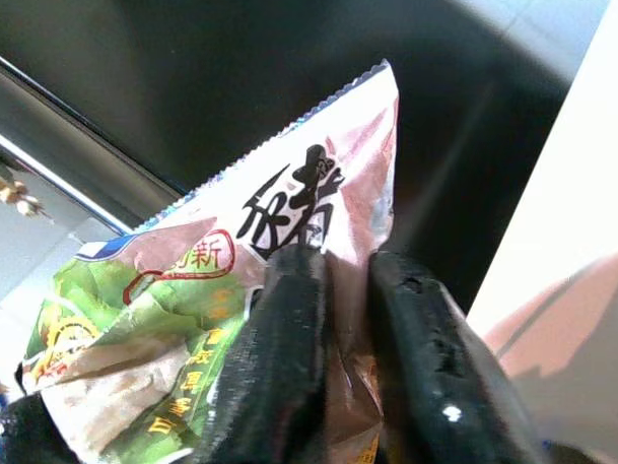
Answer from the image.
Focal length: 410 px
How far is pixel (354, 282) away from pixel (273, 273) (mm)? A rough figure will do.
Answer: 19 millimeters
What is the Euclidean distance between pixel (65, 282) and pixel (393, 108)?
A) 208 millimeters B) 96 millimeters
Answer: B)
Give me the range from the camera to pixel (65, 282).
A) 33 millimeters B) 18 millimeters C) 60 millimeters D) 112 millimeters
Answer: D)
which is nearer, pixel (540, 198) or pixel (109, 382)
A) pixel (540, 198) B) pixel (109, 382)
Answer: B)
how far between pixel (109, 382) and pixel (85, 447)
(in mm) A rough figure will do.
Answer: 14 millimeters
